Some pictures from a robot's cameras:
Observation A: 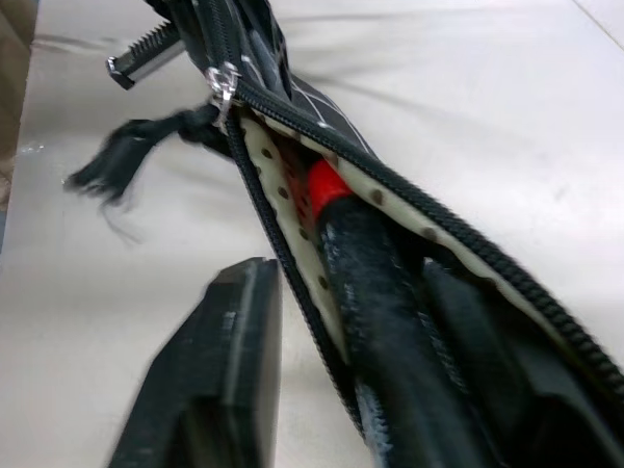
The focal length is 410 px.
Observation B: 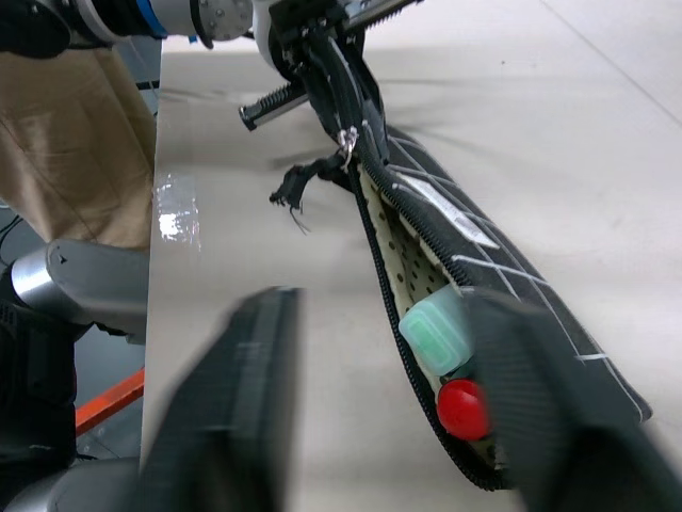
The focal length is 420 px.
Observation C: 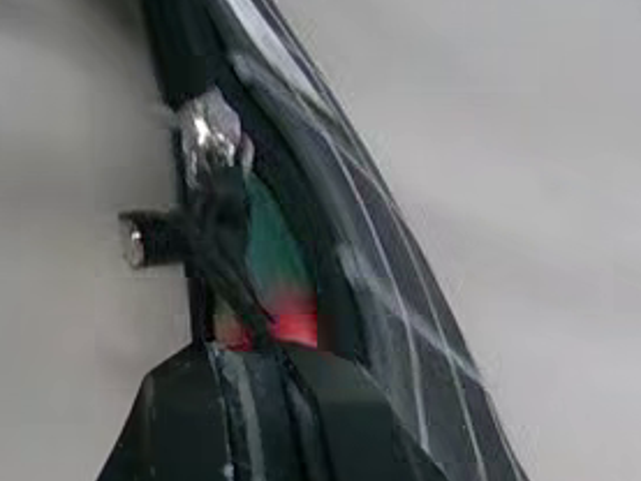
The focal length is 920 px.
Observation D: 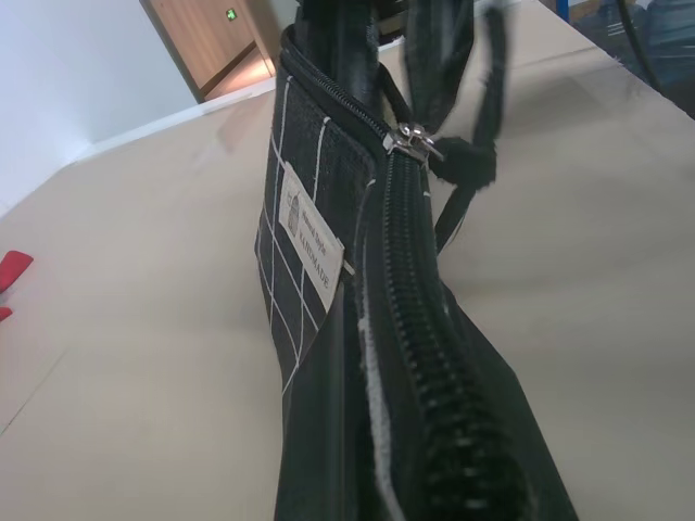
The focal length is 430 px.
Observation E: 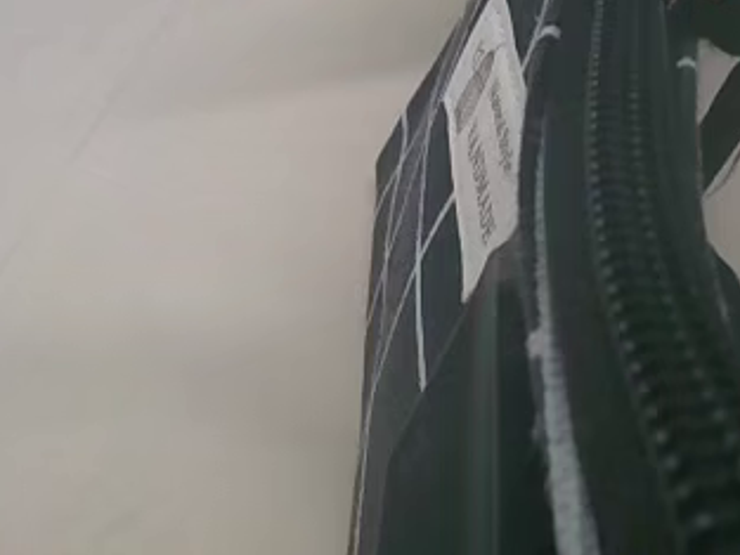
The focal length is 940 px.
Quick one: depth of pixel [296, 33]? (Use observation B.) approx. 22.6 centimeters
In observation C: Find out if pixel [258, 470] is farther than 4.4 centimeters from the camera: yes
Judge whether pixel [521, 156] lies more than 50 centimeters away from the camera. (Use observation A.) no
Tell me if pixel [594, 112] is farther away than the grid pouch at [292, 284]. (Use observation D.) yes
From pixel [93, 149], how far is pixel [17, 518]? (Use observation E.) approx. 18.4 centimeters
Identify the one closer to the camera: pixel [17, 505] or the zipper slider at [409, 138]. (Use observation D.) the zipper slider at [409, 138]
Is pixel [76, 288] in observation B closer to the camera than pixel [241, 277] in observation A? no
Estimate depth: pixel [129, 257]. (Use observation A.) approx. 20.8 centimeters
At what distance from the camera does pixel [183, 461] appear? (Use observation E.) approx. 23.8 centimeters
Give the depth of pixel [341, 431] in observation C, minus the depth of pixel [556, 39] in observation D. -31.4 centimeters
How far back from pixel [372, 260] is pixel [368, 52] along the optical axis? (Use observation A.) approx. 20.9 centimeters
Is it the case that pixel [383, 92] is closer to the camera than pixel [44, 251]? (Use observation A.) no
